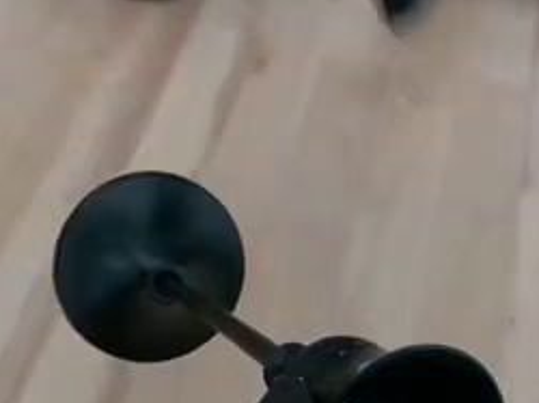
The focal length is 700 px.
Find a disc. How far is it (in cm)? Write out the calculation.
Location: (149, 227)
Edges: (54, 267), (244, 267)
Size in the image = 244 − 54 = 190 px
True size ≈ 5.0 cm
Depth = focal length × true size / size in the image = 700 × 5.0 / 190 = 18.4 cm
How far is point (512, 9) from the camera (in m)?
0.516
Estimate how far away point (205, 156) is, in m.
0.435
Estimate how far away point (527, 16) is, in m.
0.512
